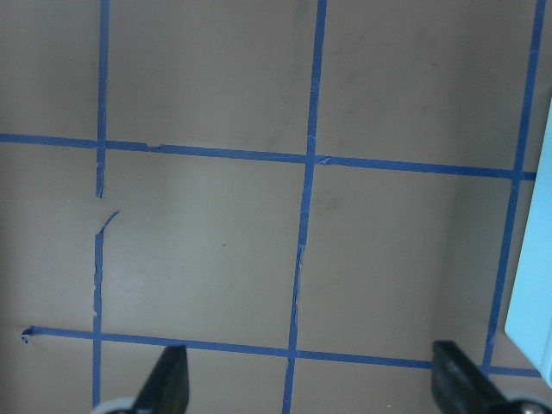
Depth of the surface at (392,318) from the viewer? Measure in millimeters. That's 488 mm.
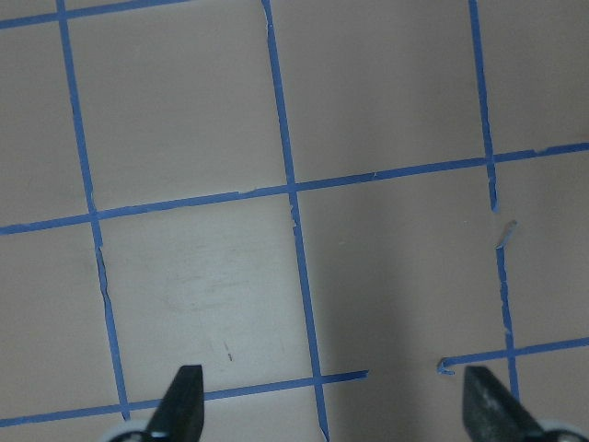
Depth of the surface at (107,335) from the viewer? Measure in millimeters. That's 521 mm.
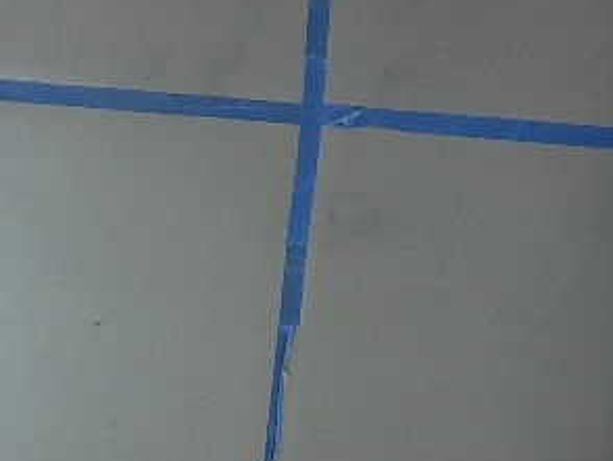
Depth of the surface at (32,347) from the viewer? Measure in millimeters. That's 469 mm.
